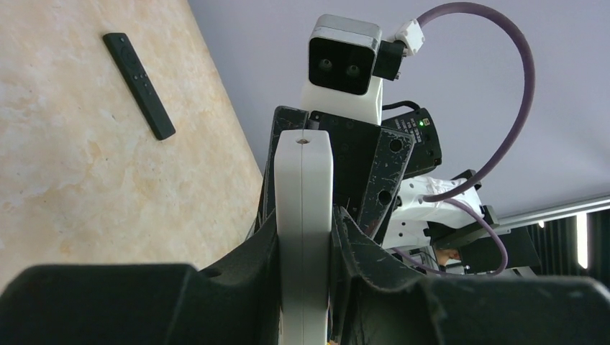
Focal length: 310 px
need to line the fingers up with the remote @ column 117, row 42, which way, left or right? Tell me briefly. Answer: That's left.
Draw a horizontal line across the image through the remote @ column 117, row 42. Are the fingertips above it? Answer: No.
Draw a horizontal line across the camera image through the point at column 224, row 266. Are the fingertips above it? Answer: Yes.
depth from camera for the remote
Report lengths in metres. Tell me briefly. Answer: The depth is 0.406 meters.
